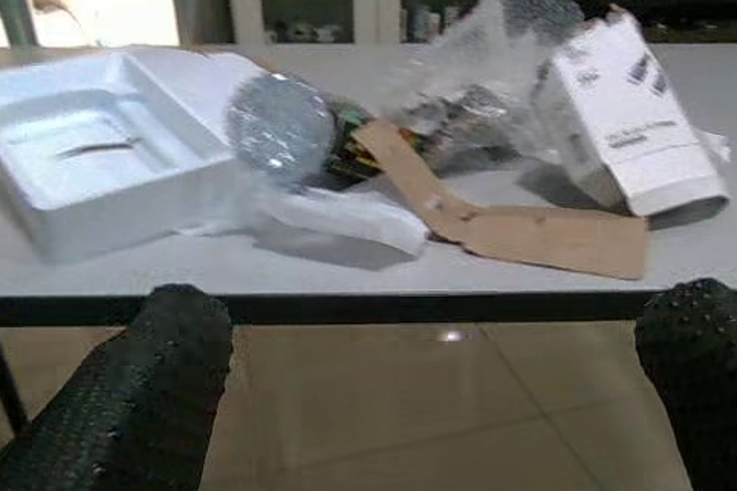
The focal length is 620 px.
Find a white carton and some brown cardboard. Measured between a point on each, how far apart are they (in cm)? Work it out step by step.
White carton: pixel (624, 141), depth: about 32.9 cm
Brown cardboard: pixel (580, 240), depth: about 29.8 cm
Offset in the image plane: about 6.3 cm
Depth offset = 32.9 - 29.8 = 3.1 cm
Total distance = sqrt(offset in the image plane^2 + depth offset^2) = sqrt(6.3^2 + 3.1^2) = 7.0 cm
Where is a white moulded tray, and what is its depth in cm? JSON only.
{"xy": [109, 164], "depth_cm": 33.9}
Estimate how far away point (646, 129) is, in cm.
33.4
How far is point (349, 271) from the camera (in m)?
0.280
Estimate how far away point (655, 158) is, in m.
0.328
